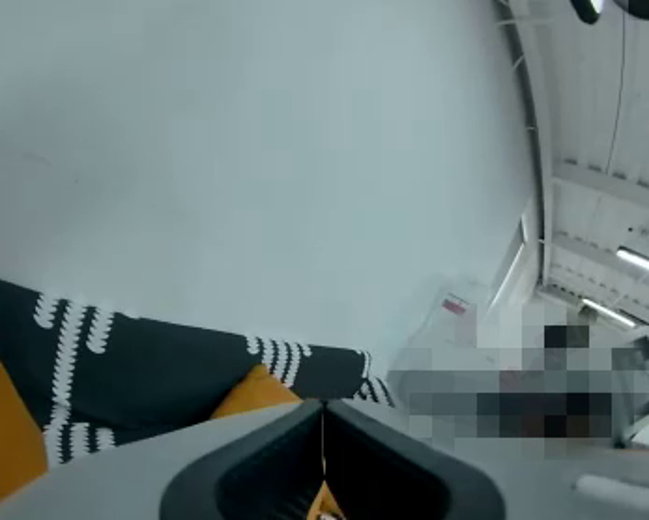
the point at (98, 72) observed depth (centimetres): 41.6
how much farther the point at (311, 358) is than the point at (152, 236) (centimetres): 48.2
excess range of the point at (378, 341) relative to the point at (270, 79) (centimetres): 85.1
the point at (324, 363) depth estimate (centimetres): 116.3
estimated 3D distance, the point at (378, 341) to the point at (311, 358) (centimetres): 54.6
